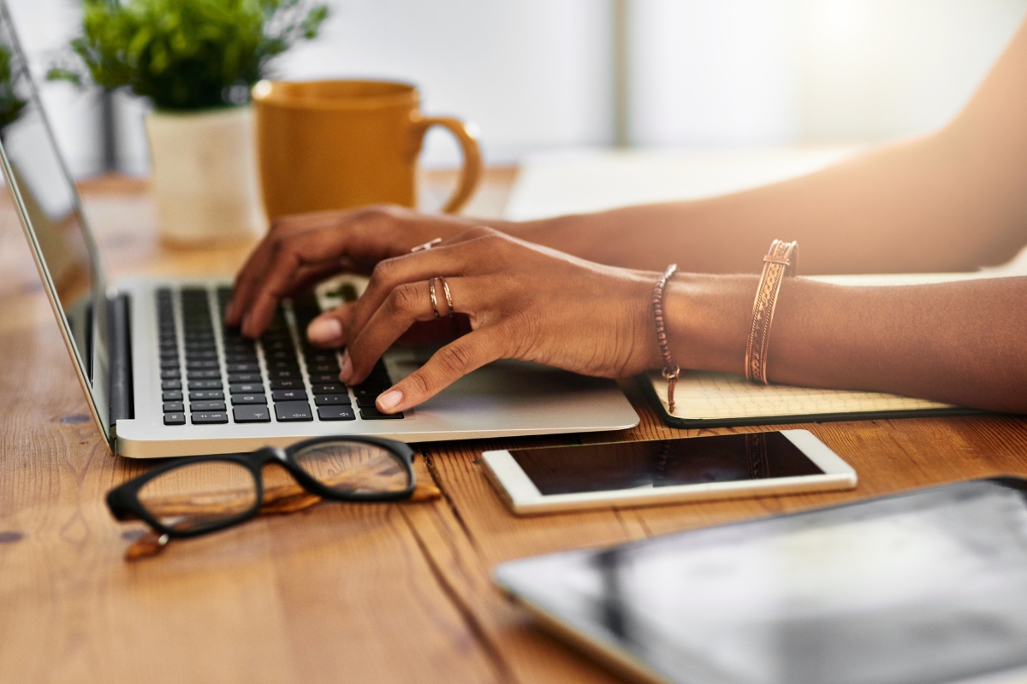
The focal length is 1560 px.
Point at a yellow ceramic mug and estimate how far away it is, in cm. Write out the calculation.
Position in the image: (347, 144)
Edges: (257, 138), (481, 155)
Size in the image = √((481 - 257)² + (155 - 138)²) = 225 px
Real size ≈ 13.1 cm
Distance = focal length × real size / size in the image = 1560 × 13.1 / 225 = 90.8 cm
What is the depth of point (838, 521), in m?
0.54
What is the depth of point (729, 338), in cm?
66.8
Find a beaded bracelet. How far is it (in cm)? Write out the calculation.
Position in the image: (661, 335)
Edges: (667, 267), (671, 412)
Size in the image = √((671 - 667)² + (412 - 267)²) = 145 px
Real size ≈ 6.2 cm
Distance = focal length × real size / size in the image = 1560 × 6.2 / 145 = 66.7 cm
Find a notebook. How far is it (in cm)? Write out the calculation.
Position in the image: (791, 399)
Edges: (664, 417), (1003, 273)
Size in the image = √((1003 - 664)² + (417 - 273)²) = 368 px
Real size ≈ 15.6 cm
Distance = focal length × real size / size in the image = 1560 × 15.6 / 368 = 66.1 cm
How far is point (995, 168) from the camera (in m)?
0.81
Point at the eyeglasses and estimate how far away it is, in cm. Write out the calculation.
Position in the image: (248, 492)
Edges: (109, 508), (412, 458)
Size in the image = √((412 - 109)² + (508 - 458)²) = 307 px
Real size ≈ 11.1 cm
Distance = focal length × real size / size in the image = 1560 × 11.1 / 307 = 56.4 cm
